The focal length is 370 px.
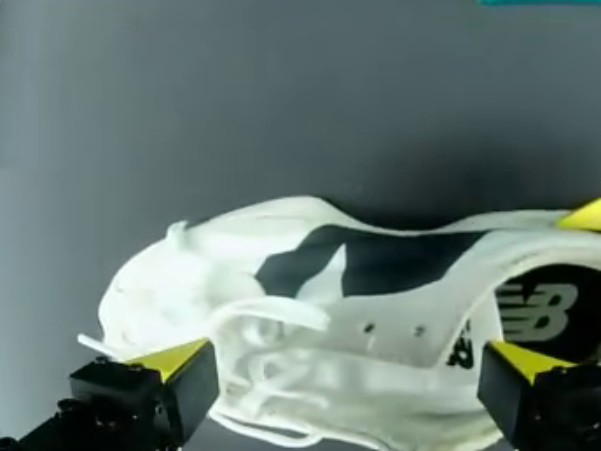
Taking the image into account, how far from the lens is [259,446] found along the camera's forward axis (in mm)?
227

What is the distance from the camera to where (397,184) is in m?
0.193

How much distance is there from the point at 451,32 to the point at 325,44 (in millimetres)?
75

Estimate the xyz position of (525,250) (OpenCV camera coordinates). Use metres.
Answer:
(0.076, 0.010, 0.109)

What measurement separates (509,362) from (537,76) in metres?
0.172

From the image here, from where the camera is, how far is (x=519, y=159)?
17.5cm

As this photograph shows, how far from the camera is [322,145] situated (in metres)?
0.202

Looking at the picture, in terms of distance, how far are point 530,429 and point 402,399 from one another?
0.059 meters

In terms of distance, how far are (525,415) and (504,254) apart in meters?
0.058

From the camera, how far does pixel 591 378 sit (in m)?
0.058

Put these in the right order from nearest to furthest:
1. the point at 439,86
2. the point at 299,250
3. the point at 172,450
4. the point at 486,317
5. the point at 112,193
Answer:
the point at 172,450 < the point at 486,317 < the point at 299,250 < the point at 439,86 < the point at 112,193

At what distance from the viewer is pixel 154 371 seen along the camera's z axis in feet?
0.264

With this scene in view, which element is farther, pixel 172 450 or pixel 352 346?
pixel 352 346

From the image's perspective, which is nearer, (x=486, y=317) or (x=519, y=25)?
(x=486, y=317)

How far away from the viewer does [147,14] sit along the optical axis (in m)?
0.229

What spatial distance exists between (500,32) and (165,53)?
219 mm

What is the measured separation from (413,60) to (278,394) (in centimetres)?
18.2

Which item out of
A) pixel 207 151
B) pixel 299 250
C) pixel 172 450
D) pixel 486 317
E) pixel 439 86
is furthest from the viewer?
pixel 207 151

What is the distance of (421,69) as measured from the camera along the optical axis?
0.185 m

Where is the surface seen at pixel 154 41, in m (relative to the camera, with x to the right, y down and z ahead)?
(-0.109, -0.129, 0.227)

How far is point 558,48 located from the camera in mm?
162

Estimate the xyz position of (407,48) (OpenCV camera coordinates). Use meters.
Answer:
(0.059, -0.101, 0.186)

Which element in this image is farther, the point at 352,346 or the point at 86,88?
the point at 86,88
